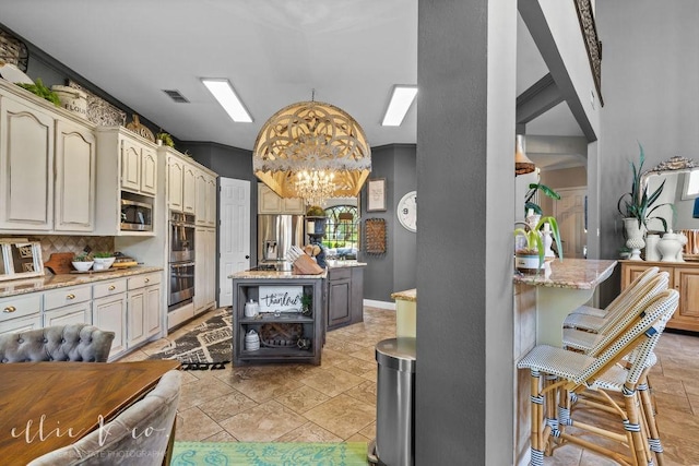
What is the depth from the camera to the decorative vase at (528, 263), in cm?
156.6
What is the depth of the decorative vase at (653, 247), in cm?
418.4
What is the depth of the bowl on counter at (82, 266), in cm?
330.9
